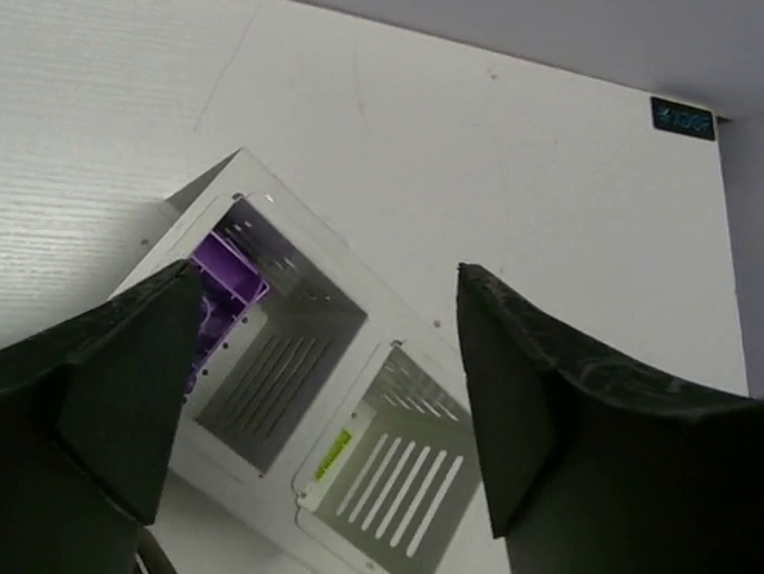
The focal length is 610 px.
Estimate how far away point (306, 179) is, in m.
0.397
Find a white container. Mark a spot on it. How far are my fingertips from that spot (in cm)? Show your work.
Where the fingertips would meet: pixel (326, 276), depth ≈ 14.9 cm
White container: pixel (326, 430), depth ≈ 23.8 cm
Forward = object depth - fingertip depth = 23.8 - 14.9 = 8.9 cm
Right of the fingertips ≈ -0.3 cm
Down from the fingertips ≈ 7.1 cm
Distance = √(forward² + right² + down²) = √(8.9² + (-0.3)² + 7.1²) = 11.4 cm
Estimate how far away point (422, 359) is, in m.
0.266
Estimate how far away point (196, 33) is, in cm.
37.4
